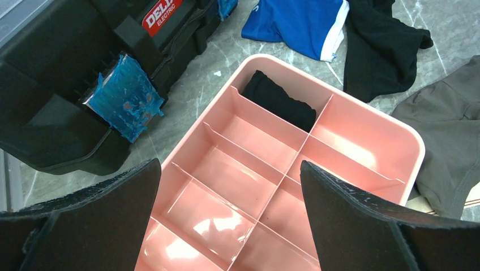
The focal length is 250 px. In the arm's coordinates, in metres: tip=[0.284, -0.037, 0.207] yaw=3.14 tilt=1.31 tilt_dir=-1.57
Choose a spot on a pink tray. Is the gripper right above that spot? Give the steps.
Pink tray: pixel (228, 224)
Spot straight below the gripper: (237, 207)
Error right in the image ~ -0.011 m
Error up in the image ~ -0.019 m
Image right, in the arm's axes = (cos(yaw), sin(yaw)) = (cos(3.14), sin(3.14)) = (-1.000, 0.002)
Image up, in the arm's axes = (-sin(yaw), cos(yaw)) = (-0.002, -1.000)
Move = error right * image right + error up * image up = -0.011 * (-1.000, 0.002) + (-0.019) * (-0.002, -1.000) = (0.011, 0.019) m
Target = tip + move = (0.284, -0.037) + (0.011, 0.019) = (0.295, -0.018) m
Length of the move = sqrt(0.011**2 + 0.019**2) = 0.022 m
Lined up (within 0.02 m)? 0.022 >= 0.02, so no
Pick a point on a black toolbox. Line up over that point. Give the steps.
Black toolbox: pixel (65, 38)
Spot straight below the gripper: (237, 207)
Error right in the image ~ -0.133 m
Error up in the image ~ 0.105 m
Image right, in the arm's axes = (cos(yaw), sin(yaw)) = (cos(3.14), sin(3.14)) = (-1.000, 0.002)
Image up, in the arm's axes = (-sin(yaw), cos(yaw)) = (-0.002, -1.000)
Move = error right * image right + error up * image up = -0.133 * (-1.000, 0.002) + 0.105 * (-0.002, -1.000) = (0.133, -0.105) m
Target = tip + move = (0.284, -0.037) + (0.133, -0.105) = (0.417, -0.142) m
Length of the move = sqrt(0.133**2 + (-0.105)**2) = 0.169 m
Lined up before moving (within 0.02 m)? 0.169 >= 0.02, so no
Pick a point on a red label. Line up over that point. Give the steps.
Red label: pixel (161, 13)
Spot straight below the gripper: (237, 207)
Error right in the image ~ -0.083 m
Error up in the image ~ 0.189 m
Image right, in the arm's axes = (cos(yaw), sin(yaw)) = (cos(3.14), sin(3.14)) = (-1.000, 0.002)
Image up, in the arm's axes = (-sin(yaw), cos(yaw)) = (-0.002, -1.000)
Move = error right * image right + error up * image up = -0.083 * (-1.000, 0.002) + 0.189 * (-0.002, -1.000) = (0.083, -0.189) m
Target = tip + move = (0.284, -0.037) + (0.083, -0.189) = (0.367, -0.226) m
Length of the move = sqrt(0.083**2 + (-0.189)**2) = 0.206 m
Lined up before moving (within 0.02 m)? 0.206 >= 0.02, so no
